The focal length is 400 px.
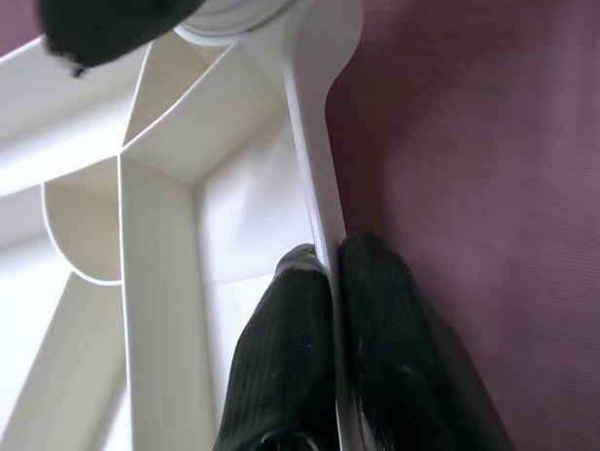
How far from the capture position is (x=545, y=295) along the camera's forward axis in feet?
0.376

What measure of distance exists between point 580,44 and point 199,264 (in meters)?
0.155

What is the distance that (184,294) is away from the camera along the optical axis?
147 millimetres

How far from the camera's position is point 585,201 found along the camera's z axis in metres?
0.117

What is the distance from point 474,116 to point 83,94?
18.2cm

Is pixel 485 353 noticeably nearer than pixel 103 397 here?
Yes

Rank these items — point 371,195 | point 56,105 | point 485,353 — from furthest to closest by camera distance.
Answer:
1. point 56,105
2. point 371,195
3. point 485,353

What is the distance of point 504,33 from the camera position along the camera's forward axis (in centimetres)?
13.8

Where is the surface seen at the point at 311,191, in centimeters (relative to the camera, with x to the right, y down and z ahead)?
(0.3, -0.8, 8.8)

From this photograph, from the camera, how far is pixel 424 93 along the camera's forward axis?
14.3cm

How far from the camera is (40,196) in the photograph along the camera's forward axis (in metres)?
0.162

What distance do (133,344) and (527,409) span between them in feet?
0.389

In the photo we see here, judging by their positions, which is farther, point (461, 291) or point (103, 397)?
point (103, 397)

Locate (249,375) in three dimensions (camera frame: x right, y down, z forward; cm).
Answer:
(-0.7, 2.2, 5.8)

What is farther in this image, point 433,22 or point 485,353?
point 433,22

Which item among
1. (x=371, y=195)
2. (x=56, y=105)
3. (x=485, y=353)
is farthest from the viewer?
(x=56, y=105)

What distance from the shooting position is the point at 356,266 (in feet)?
0.248

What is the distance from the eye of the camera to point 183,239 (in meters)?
0.155

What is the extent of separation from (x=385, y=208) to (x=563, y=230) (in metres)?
0.054

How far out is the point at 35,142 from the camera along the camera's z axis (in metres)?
0.218

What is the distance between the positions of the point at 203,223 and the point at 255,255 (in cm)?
2.9

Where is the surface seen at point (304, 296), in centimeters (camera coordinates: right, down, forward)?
(0.1, 1.2, 6.8)
